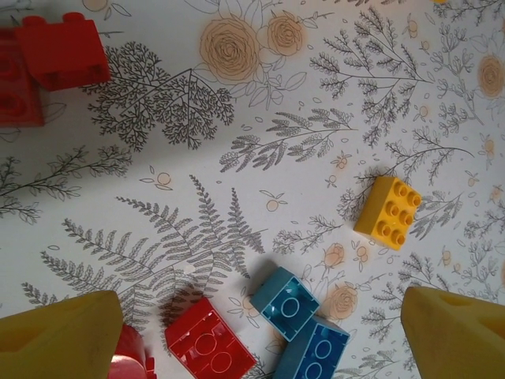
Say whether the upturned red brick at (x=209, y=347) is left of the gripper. yep
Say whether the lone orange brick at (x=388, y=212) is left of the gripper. nope
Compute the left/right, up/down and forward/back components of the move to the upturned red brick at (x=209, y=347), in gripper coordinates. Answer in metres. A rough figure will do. You'd move 0.03 m to the left, 0.09 m down and 0.05 m forward.
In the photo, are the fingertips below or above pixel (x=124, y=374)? The fingertips appear above pixel (x=124, y=374) in the photo.
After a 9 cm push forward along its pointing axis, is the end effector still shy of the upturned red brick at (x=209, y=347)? nope
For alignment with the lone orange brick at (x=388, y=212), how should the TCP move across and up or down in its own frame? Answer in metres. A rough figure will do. In gripper coordinates, pointing the fingers straight at the lone orange brick at (x=388, y=212) calls for a shift of 0.09 m to the right and 0.04 m down.
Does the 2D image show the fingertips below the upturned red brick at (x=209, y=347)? Nope.
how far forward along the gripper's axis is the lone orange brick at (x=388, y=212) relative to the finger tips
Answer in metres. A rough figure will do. Still 0.12 m.
